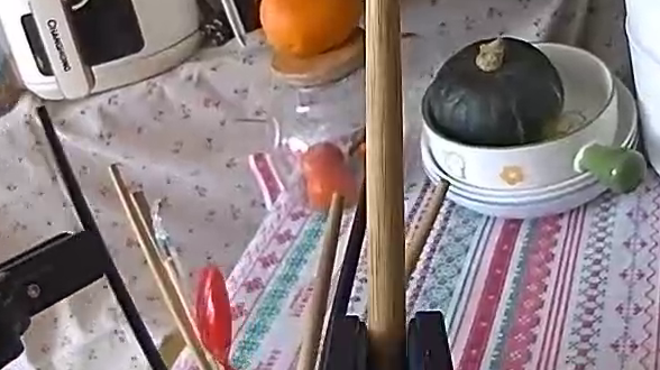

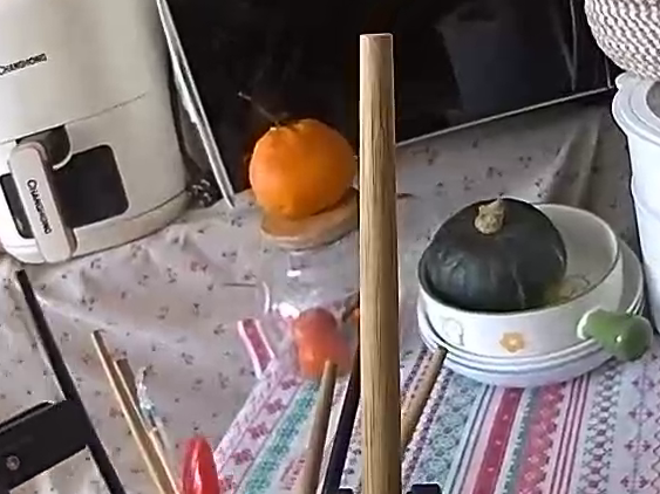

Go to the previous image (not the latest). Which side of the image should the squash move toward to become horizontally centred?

left

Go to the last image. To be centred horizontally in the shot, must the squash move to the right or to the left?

left

